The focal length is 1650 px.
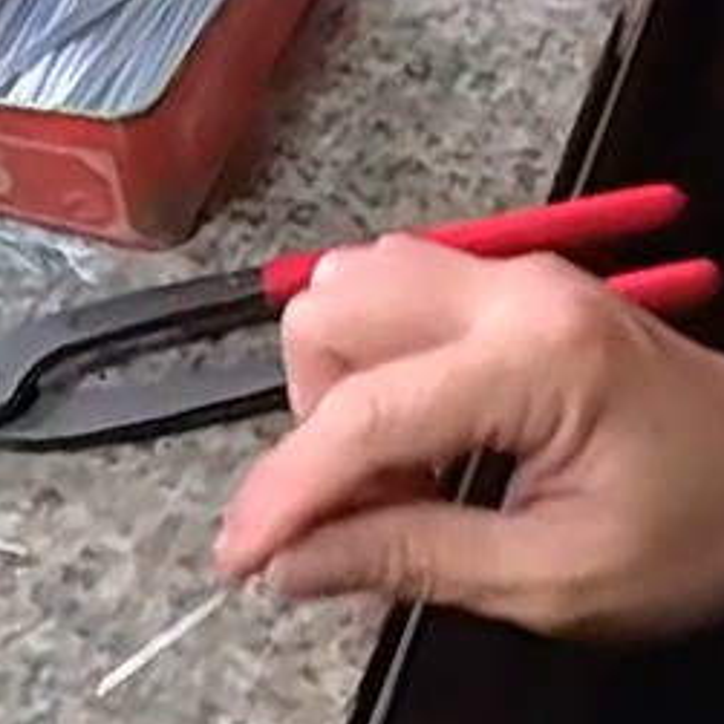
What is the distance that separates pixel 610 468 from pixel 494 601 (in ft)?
0.111

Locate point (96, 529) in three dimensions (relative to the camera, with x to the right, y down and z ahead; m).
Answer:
(-0.057, 0.036, 0.376)

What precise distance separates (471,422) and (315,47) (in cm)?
19.1

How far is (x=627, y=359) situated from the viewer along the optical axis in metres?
0.299

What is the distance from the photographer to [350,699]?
350mm

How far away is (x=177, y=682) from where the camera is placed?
0.355 meters

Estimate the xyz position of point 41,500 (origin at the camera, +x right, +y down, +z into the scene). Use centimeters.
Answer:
(-7.0, 3.0, 38.1)

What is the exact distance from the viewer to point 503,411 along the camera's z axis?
0.972ft

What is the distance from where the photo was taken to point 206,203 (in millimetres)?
422

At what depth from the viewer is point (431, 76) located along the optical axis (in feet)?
1.472

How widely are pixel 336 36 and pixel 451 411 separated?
195 millimetres

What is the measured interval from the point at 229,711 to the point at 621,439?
107 mm

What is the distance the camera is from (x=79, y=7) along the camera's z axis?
0.435 meters

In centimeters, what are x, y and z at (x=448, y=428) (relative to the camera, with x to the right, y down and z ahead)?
(1.6, 1.2, 29.7)

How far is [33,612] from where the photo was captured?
0.366 metres

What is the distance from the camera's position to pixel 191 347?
0.400 m

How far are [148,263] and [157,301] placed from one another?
0.023 meters
